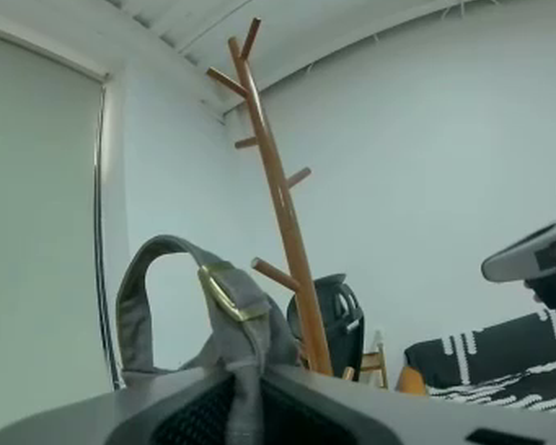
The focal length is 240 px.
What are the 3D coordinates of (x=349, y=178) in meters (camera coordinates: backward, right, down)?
(-1.664, 0.491, -0.301)

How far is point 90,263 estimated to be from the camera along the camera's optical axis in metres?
0.942

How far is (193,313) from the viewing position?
1117 millimetres

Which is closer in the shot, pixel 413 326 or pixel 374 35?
pixel 413 326

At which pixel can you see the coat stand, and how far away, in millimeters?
(289,227), 394 millimeters

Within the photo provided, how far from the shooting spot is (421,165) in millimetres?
1476

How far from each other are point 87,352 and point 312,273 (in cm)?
140.9

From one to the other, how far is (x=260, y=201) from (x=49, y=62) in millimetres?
1702

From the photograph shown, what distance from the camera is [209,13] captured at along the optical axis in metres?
1.391

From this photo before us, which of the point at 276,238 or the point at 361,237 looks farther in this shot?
the point at 276,238

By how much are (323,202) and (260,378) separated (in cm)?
168.7

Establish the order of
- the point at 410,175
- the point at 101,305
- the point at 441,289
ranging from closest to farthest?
the point at 101,305, the point at 441,289, the point at 410,175

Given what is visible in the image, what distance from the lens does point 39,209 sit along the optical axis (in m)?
0.784

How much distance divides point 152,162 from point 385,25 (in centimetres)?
191.4

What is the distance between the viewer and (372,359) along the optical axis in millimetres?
1236

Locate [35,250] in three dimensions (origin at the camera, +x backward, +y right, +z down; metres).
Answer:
(-0.726, -1.001, 0.103)

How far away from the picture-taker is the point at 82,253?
0.919 metres

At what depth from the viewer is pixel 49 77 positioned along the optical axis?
2.988 feet
